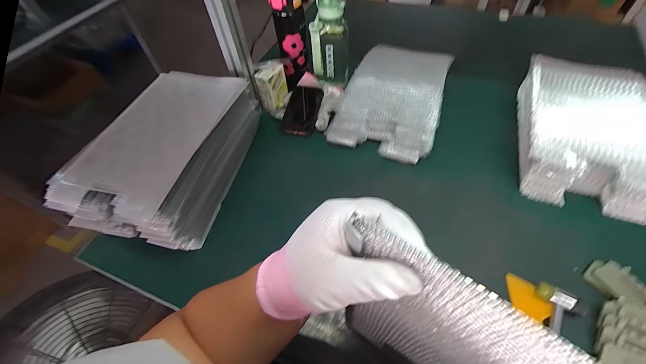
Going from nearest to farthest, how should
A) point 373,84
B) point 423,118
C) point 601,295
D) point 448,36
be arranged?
1. point 601,295
2. point 423,118
3. point 373,84
4. point 448,36

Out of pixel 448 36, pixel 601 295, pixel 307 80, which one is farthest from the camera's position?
pixel 448 36

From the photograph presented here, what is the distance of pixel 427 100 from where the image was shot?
58.9cm

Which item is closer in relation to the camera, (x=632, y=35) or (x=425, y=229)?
(x=425, y=229)

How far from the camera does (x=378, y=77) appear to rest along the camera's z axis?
639 mm

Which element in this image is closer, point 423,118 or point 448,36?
point 423,118

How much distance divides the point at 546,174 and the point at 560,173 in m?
0.02

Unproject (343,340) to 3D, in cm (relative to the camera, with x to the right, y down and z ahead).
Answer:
(3.0, 23.9, 42.6)

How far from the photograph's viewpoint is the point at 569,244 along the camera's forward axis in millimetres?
487

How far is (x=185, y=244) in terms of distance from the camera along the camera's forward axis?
49.3cm

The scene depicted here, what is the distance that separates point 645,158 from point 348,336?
23.01 inches

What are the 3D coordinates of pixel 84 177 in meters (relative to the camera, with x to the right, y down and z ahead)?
(-0.423, -0.008, 0.501)

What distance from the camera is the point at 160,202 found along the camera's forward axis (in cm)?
43.2

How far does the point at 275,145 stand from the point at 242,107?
4.64 inches

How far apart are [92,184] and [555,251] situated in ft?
2.67

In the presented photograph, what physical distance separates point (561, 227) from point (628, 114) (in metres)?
0.27

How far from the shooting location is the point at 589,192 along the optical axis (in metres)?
0.54

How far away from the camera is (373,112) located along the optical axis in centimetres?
61.6

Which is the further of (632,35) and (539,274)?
(632,35)

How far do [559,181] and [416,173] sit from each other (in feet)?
0.80

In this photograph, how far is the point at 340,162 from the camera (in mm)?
637

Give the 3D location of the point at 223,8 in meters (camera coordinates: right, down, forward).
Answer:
(-0.189, -0.331, 0.540)

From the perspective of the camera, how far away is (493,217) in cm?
53.1
